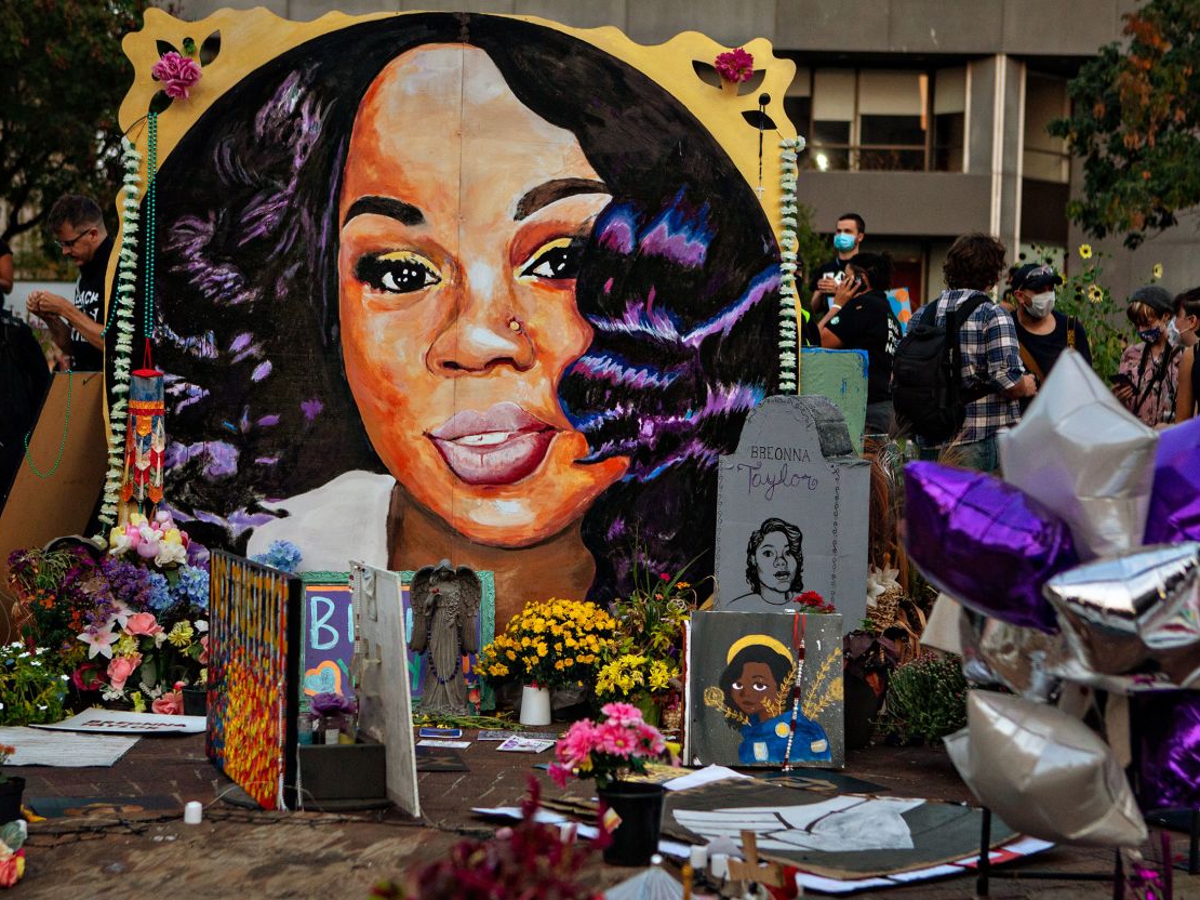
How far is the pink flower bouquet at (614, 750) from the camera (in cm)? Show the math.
Edge pixels: (555, 744), (666, 744)
Real size ≈ 34.1 cm
Size in pixels = 666 - 555 = 111 px
Focal length ≈ 1750 px
Distance from the camera = focal length × real size / size in pixels = 1750 × 34.1 / 111 = 537.6 cm
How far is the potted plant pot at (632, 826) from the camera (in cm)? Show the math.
Edge pixels: (631, 780), (631, 867)
Real size ≈ 26.5 cm
Size in pixels = 867 - 780 = 87 px
Distance from the camera = focal length × real size / size in pixels = 1750 × 26.5 / 87 = 533.0 cm
